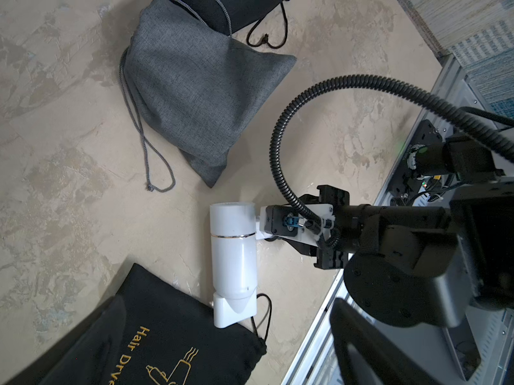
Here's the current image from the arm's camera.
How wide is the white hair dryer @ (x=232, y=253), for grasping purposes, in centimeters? 6.2 cm
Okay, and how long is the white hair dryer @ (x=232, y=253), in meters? 0.160 m
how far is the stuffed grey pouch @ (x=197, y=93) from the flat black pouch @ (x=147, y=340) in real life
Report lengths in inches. 12.4 in
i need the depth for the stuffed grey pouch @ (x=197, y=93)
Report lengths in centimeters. 26.8 cm
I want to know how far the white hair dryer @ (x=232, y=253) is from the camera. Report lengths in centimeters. 28.9 cm
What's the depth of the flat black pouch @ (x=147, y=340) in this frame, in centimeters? 29.6 cm
